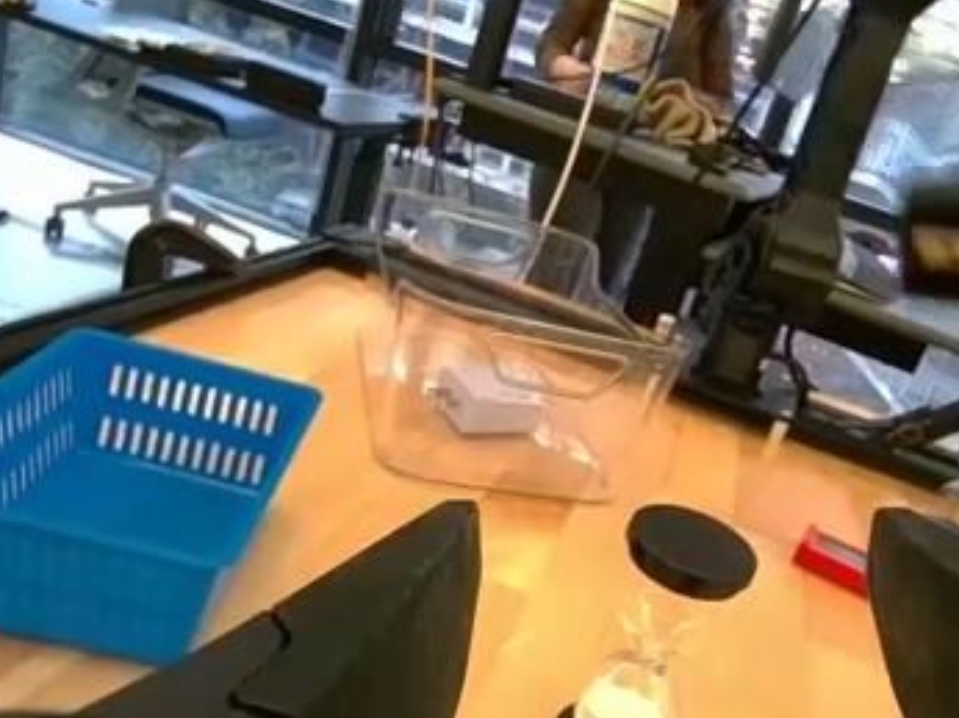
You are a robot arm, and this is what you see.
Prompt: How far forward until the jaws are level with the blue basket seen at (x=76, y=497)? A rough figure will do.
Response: 0.25 metres

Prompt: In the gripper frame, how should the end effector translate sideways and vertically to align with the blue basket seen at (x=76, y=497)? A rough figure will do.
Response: Left by 0.23 metres / down by 0.12 metres

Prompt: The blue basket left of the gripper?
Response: Yes

